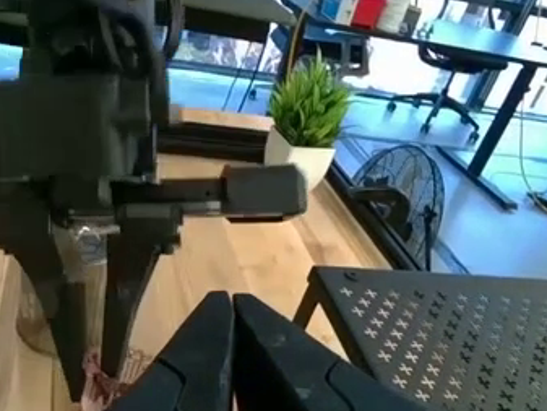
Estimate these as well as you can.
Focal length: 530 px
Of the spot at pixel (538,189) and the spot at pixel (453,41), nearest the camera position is the spot at pixel (453,41).
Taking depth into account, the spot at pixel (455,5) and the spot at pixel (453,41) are 120 cm apart.
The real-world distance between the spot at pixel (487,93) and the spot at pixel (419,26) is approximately 164 cm.
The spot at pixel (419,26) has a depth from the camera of 273 cm.
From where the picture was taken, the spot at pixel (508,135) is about 458 cm away.
